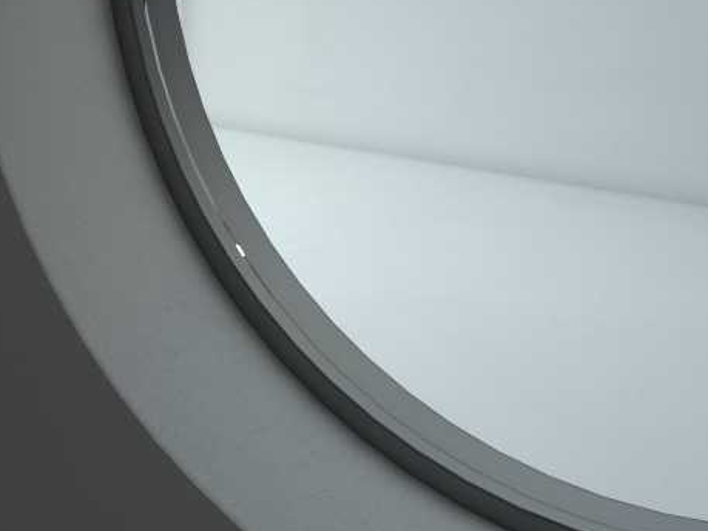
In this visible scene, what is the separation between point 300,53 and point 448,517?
2052 centimetres

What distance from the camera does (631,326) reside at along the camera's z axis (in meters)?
20.1

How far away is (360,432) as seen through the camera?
67.8 inches

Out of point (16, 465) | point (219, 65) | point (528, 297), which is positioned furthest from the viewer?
point (219, 65)

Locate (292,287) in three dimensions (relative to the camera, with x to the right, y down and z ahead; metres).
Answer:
(-0.86, 0.30, 19.10)

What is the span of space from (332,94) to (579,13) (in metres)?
4.10

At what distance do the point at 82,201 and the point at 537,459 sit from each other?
18.2 meters

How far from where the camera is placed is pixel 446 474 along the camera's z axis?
1675 millimetres

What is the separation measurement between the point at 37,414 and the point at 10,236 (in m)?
0.21

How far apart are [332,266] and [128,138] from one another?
18.9 metres

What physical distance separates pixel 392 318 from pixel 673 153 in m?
5.06

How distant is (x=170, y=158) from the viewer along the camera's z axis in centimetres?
176

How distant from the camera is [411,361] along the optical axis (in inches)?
790

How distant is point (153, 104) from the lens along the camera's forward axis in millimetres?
1757

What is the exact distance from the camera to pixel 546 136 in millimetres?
21521

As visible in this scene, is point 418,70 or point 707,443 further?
point 418,70

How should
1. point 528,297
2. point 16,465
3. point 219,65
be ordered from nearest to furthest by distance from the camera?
point 16,465, point 528,297, point 219,65

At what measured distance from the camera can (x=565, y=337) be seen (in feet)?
66.1

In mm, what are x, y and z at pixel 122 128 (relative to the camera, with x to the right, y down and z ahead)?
(-298, -175, 1743)

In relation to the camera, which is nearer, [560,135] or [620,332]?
[620,332]

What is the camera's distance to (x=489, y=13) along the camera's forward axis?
21.4m

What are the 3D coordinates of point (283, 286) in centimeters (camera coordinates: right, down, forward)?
(-99, 28, 1908)

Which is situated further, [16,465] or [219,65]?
[219,65]
